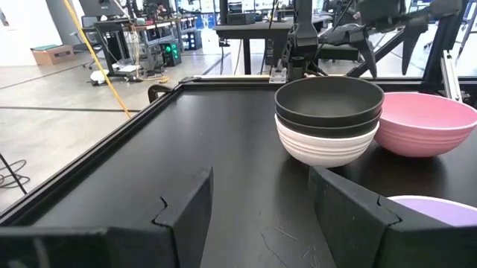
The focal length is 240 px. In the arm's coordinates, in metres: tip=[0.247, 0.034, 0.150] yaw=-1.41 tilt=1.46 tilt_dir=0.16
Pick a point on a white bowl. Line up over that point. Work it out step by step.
White bowl: at (328, 144)
Going straight down, the gripper lands: below the picture
Error right in the picture ≈ 0.094 m
Error up in the picture ≈ 0.175 m
Picture right, in the arm's axes = (cos(yaw), sin(yaw)) = (cos(-1.41), sin(-1.41)) = (0.160, -0.987)
Picture up, in the arm's axes = (-sin(yaw), cos(yaw)) = (0.987, 0.160)
Move = error right × picture right + error up × picture up = 0.094 × (0.160, -0.987) + 0.175 × (0.987, 0.160) = (0.188, -0.065) m
New position = tip + move = (0.247, 0.034) + (0.188, -0.065) = (0.435, -0.031) m
Length of the move = √(0.188² + (-0.065)²) = 0.199 m
Lined up to begin with (within 0.02 m)? 0.199 ≥ 0.02, so no
